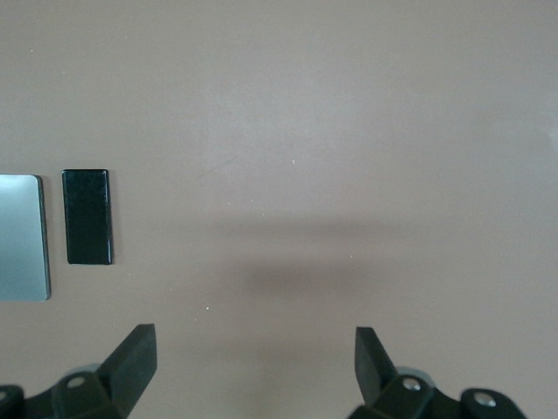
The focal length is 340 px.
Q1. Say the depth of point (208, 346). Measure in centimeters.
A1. 58.2

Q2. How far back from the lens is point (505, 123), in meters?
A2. 0.529

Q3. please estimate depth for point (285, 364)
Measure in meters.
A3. 0.583

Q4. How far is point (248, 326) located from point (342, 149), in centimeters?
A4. 33.4

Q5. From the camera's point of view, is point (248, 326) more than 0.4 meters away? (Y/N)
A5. Y

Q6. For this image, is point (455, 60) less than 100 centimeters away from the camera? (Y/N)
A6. Y

